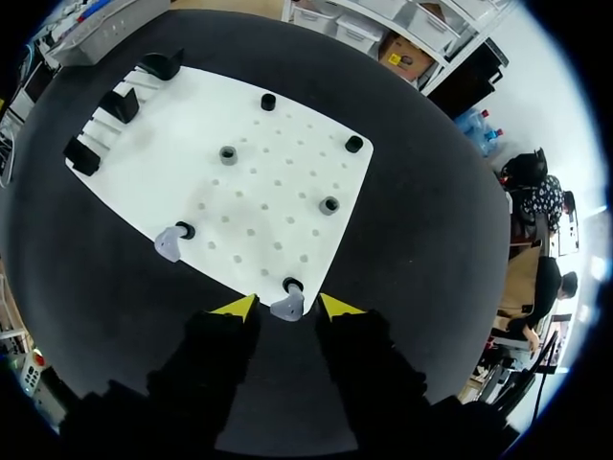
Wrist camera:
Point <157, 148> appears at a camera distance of 13.0 cm.
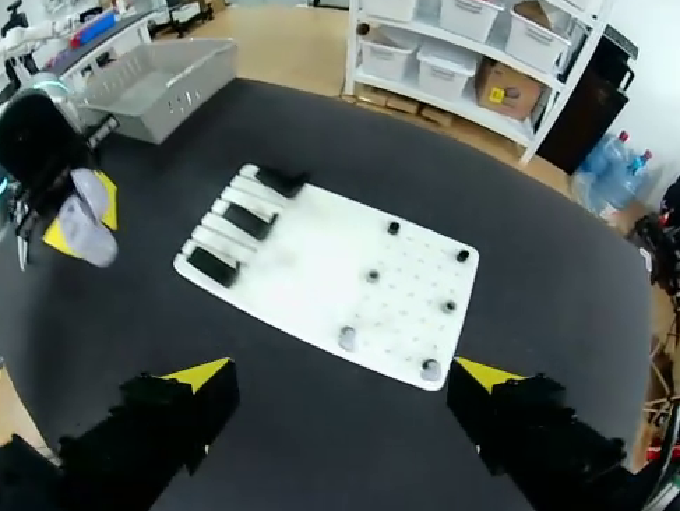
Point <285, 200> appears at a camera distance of 32.4 cm.
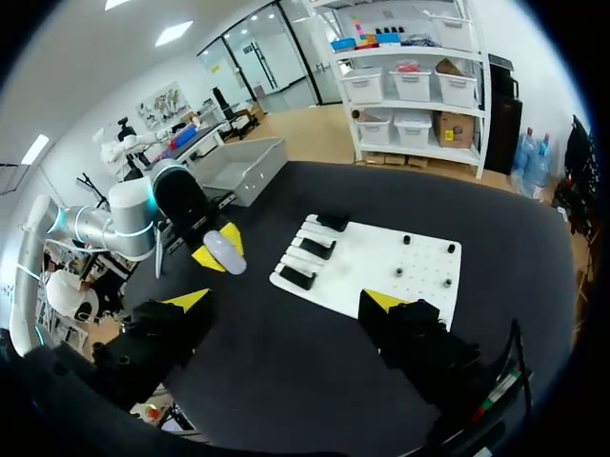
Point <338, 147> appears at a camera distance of 203.8 cm.
